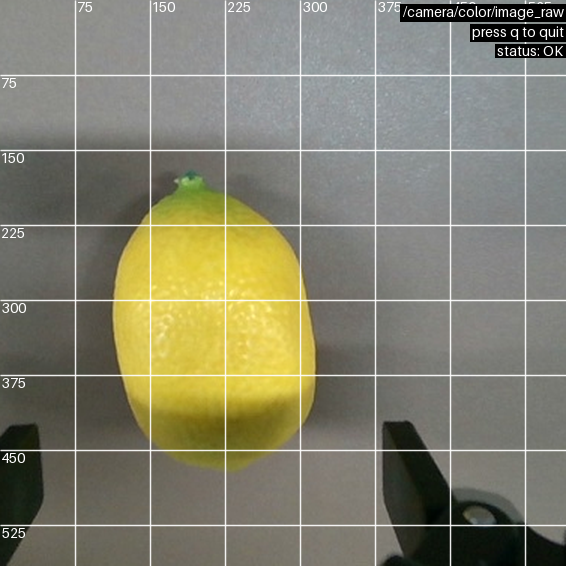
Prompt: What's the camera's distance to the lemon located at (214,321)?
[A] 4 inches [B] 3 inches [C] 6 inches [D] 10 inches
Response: C

